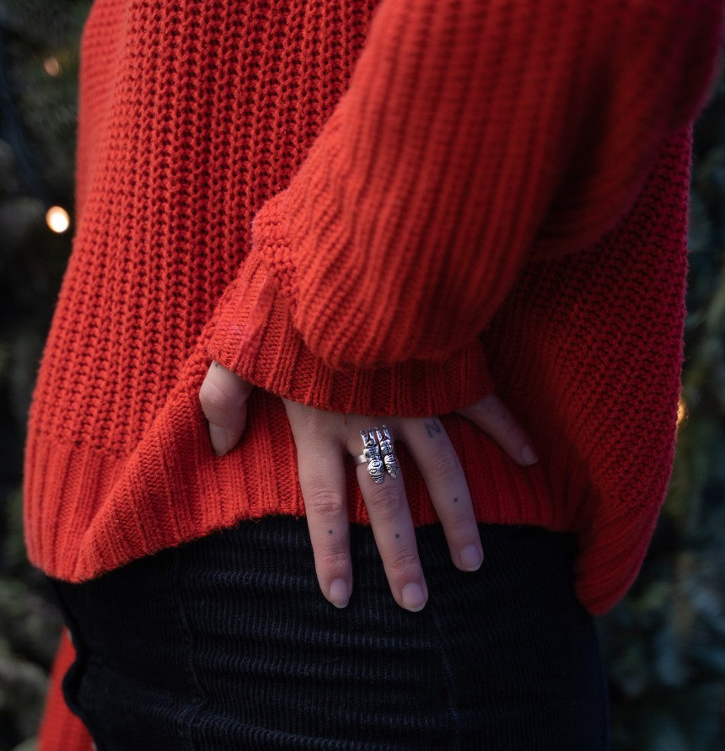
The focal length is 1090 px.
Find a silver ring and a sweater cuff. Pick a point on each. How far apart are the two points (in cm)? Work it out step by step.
Silver ring: at (373, 455), depth ≈ 46.3 cm
Sweater cuff: at (316, 383), depth ≈ 45.5 cm
Offset across the image ≈ 3.9 cm
Depth offset = 46.3 - 45.5 = 0.8 cm
Total distance = √(offset across the image² + depth offset²) = √(3.9² + 0.8²) = 4.0 cm
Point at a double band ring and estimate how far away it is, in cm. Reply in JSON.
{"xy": [378, 453], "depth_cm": 46.4}
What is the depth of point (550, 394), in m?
0.50
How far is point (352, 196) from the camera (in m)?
0.41
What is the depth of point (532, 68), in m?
0.39
